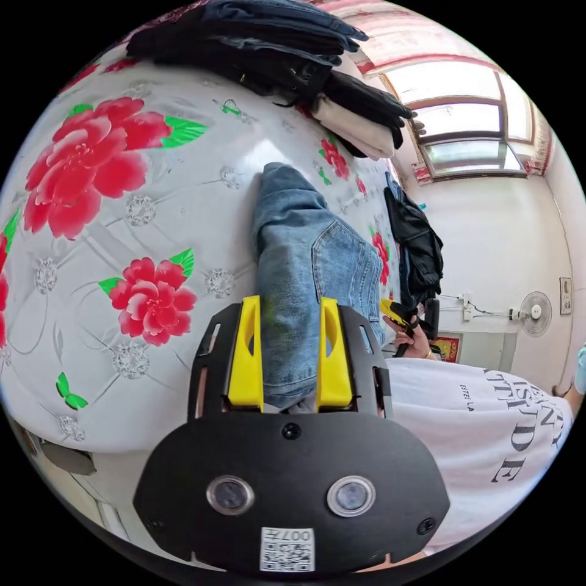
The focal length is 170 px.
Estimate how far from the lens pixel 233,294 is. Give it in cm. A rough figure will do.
That's 17 centimeters.

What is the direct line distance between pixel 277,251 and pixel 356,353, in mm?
The distance is about 121 millimeters.

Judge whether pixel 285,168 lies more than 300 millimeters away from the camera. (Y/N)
N

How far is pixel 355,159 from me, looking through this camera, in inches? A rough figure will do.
About 18 inches.

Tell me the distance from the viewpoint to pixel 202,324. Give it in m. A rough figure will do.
About 0.15 meters from the camera.

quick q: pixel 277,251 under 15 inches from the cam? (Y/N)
Y

